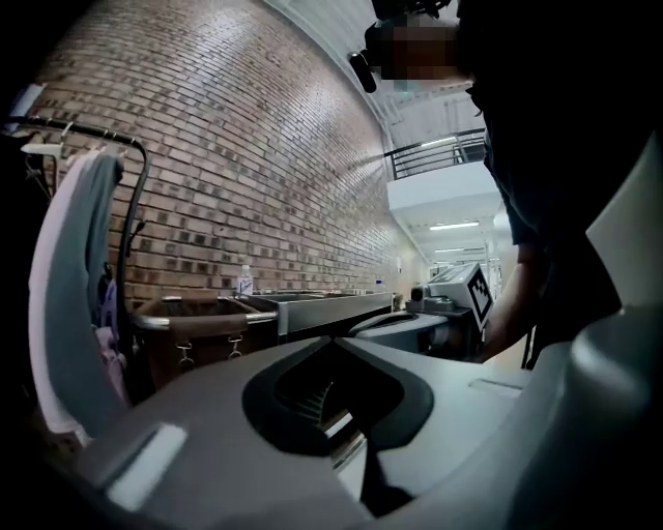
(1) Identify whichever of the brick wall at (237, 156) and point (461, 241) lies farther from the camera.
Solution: point (461, 241)
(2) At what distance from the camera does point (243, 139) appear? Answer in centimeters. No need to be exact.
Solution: 71
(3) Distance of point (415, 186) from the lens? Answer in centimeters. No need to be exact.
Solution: 252
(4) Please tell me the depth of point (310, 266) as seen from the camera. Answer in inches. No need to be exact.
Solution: 44
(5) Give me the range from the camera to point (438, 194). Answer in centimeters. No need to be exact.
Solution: 227
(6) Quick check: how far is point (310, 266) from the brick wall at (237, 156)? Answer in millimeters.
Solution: 833
